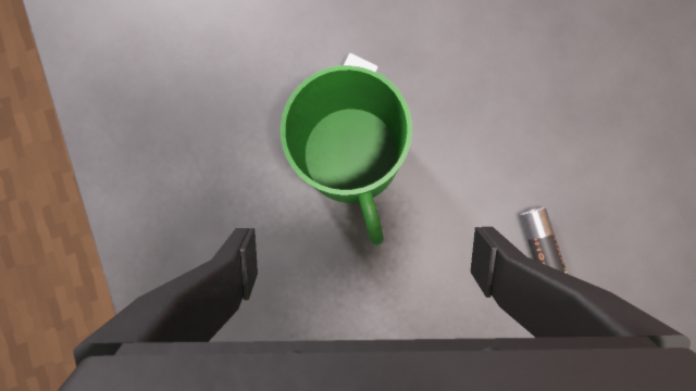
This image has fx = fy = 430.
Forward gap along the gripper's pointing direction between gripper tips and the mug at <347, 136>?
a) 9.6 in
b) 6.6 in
a
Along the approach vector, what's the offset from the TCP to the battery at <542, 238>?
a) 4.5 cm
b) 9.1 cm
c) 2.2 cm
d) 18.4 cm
d
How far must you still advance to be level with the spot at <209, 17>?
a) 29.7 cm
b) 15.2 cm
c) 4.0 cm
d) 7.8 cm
a
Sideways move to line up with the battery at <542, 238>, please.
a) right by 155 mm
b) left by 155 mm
a
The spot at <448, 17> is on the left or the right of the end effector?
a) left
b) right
b
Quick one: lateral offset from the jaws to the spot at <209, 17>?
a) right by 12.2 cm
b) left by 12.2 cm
b
